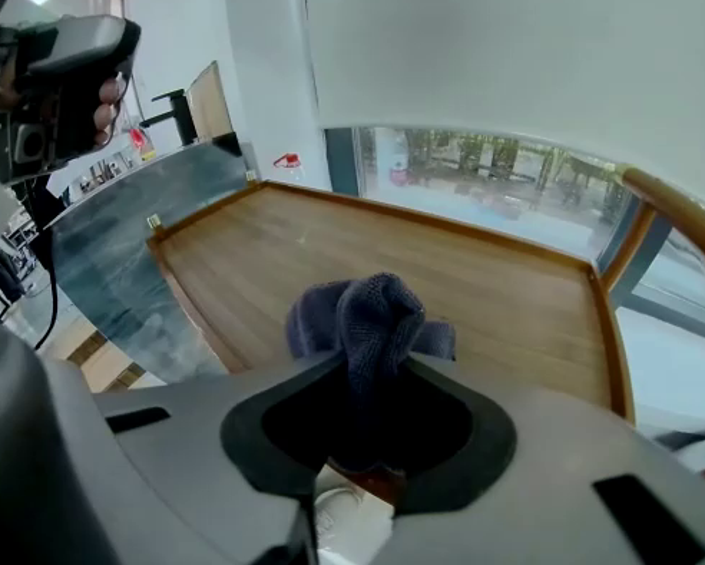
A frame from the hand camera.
For the bunched cloth located at (x=360, y=317) versus the spot at pixel (x=333, y=165), closer to the camera is the bunched cloth located at (x=360, y=317).
Of the spot at pixel (x=386, y=210) and the spot at pixel (x=267, y=112), the more distant from the viewpoint is the spot at pixel (x=267, y=112).
Along the camera's viewing axis, the spot at pixel (x=417, y=214) is 29.0 centimeters out.
The estimated depth of the spot at pixel (x=308, y=111) from the camera is 51.4 centimeters.
